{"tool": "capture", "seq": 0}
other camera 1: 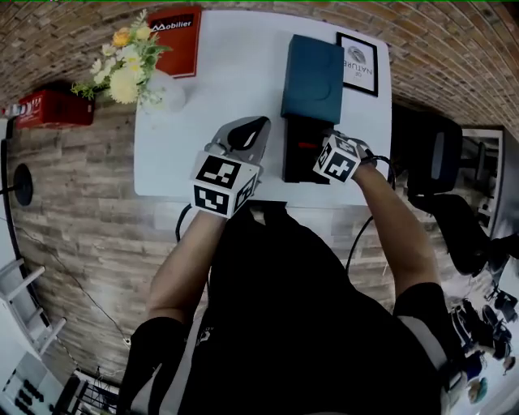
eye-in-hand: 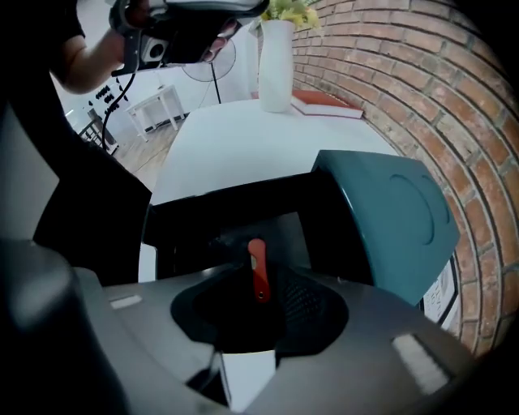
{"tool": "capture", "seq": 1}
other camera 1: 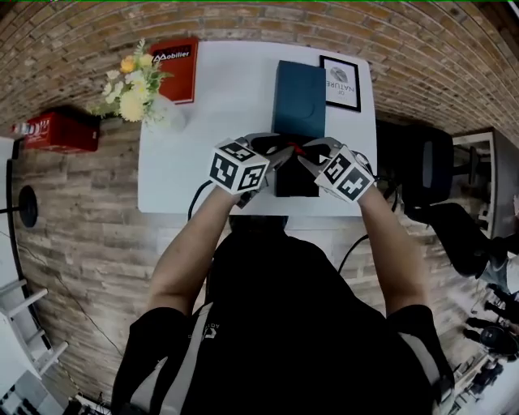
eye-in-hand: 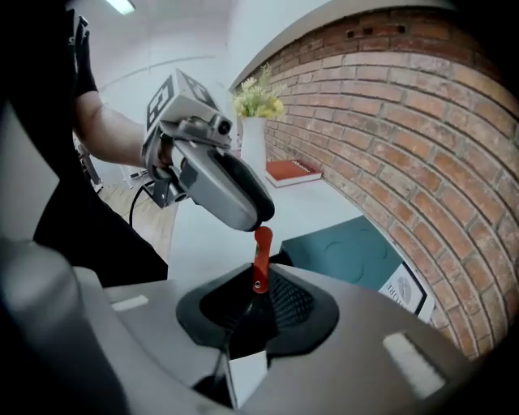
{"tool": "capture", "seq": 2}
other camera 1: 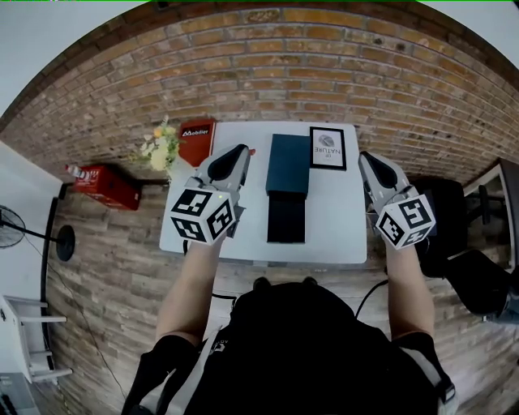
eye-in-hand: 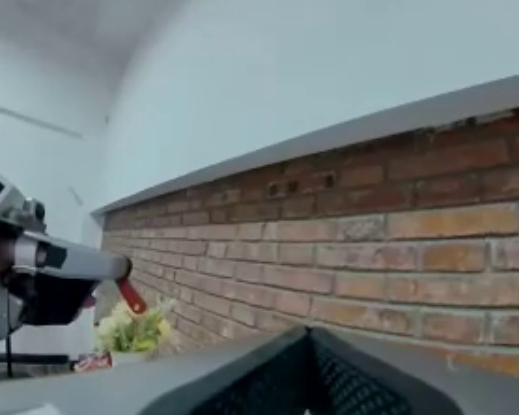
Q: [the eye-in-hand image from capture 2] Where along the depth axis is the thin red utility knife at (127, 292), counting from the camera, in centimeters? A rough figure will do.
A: Approx. 28 cm.
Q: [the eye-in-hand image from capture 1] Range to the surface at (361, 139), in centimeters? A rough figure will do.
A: Approx. 32 cm.
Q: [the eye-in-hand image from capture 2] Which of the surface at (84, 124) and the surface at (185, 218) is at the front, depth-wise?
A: The surface at (185, 218).
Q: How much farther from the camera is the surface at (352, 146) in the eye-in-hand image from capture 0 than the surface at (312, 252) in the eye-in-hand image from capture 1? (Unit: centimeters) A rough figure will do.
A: 4 cm.
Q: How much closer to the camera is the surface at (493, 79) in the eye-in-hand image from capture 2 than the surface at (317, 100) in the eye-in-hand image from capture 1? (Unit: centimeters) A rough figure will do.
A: 16 cm.
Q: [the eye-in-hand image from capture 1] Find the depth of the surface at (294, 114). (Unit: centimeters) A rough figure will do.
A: Approx. 60 cm.
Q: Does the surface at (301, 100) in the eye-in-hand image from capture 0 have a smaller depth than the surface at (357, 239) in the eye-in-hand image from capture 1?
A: No.
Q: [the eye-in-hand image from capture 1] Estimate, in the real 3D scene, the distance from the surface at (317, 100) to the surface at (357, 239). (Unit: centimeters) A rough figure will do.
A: Approx. 60 cm.
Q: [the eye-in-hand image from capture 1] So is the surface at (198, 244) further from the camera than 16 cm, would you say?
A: Yes.
